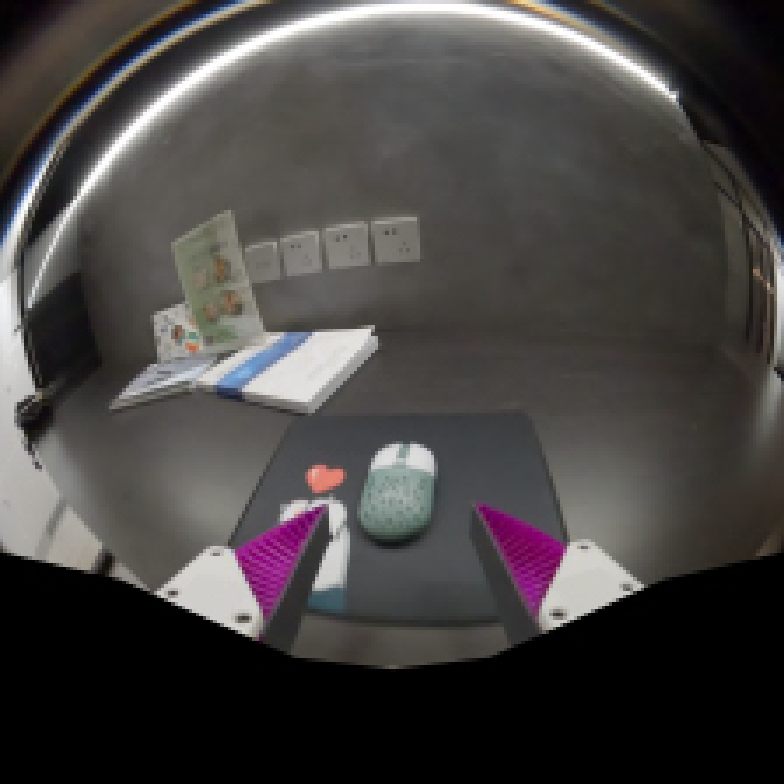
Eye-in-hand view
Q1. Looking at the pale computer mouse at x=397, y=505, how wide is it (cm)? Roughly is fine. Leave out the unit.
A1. 6

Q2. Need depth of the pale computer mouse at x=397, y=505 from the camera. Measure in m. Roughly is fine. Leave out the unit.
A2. 0.23

